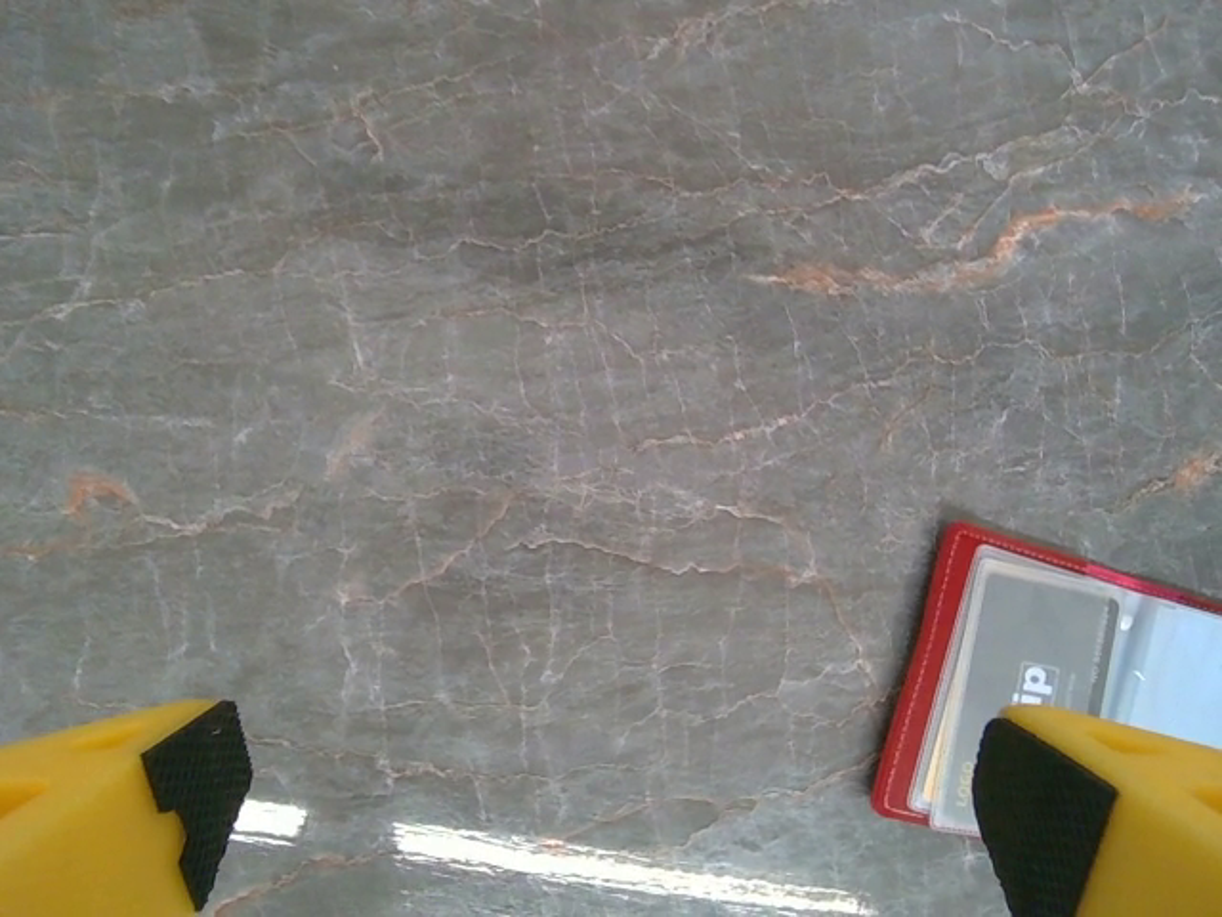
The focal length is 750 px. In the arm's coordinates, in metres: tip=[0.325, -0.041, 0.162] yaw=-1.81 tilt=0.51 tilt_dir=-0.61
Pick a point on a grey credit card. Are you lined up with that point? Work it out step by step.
Grey credit card: pixel (1045, 629)
Going straight down, the gripper lands at: (524, 578)
Error right in the image ≈ 0.181 m
Error up in the image ≈ -0.024 m
Image right, in the arm's axes = (cos(yaw), sin(yaw)) = (cos(-1.81), sin(-1.81)) = (-0.237, -0.972)
Image up, in the arm's axes = (-sin(yaw), cos(yaw)) = (0.972, -0.237)
Move = error right × image right + error up × image up = 0.181 × (-0.237, -0.972) + (-0.024) × (0.972, -0.237) = (-0.066, -0.170) m
Goal = tip + move = (0.325, -0.041) + (-0.066, -0.170) = (0.259, -0.211) m
Distance to move = √((-0.066)² + (-0.170)²) = 0.182 m
Lined up (within 0.02 m)? 0.182 ≥ 0.02, so no
